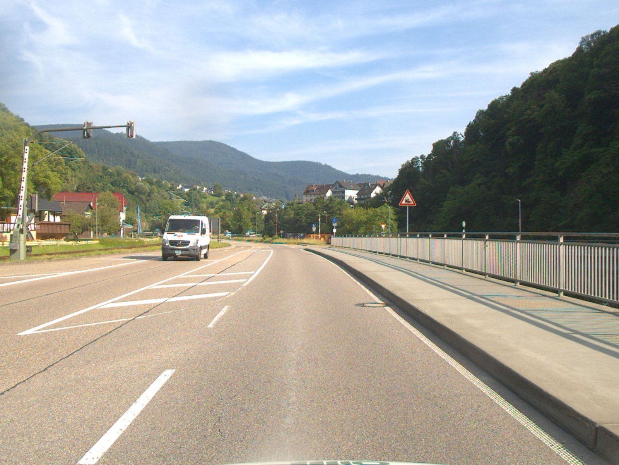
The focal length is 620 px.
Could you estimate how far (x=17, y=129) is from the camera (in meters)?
56.5

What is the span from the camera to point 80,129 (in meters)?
28.9

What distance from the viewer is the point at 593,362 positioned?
21.5 feet

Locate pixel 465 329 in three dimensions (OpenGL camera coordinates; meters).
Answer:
(2.14, -1.27, -8.58)

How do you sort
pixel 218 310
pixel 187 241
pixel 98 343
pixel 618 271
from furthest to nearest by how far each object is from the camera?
1. pixel 187 241
2. pixel 218 310
3. pixel 618 271
4. pixel 98 343

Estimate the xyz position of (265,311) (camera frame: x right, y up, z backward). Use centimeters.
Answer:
(-84, -145, -1199)

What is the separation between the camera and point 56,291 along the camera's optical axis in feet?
49.3

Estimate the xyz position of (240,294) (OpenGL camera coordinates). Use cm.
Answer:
(-168, -143, -1524)

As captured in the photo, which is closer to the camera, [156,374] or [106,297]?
[156,374]

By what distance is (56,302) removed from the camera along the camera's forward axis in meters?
12.9

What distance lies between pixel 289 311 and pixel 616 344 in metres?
6.18

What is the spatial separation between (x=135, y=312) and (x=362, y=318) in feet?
13.8

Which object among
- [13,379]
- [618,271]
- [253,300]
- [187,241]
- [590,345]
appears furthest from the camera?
[187,241]

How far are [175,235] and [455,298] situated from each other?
2282cm

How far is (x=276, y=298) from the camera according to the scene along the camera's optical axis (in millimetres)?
14422

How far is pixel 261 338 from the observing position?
910 centimetres

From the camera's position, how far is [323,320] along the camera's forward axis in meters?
11.0

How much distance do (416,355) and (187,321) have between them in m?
4.36

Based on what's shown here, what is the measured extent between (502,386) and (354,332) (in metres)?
3.61

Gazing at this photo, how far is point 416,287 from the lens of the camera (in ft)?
49.3

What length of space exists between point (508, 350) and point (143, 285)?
1193 cm

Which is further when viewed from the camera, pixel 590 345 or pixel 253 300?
pixel 253 300

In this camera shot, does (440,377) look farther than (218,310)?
No
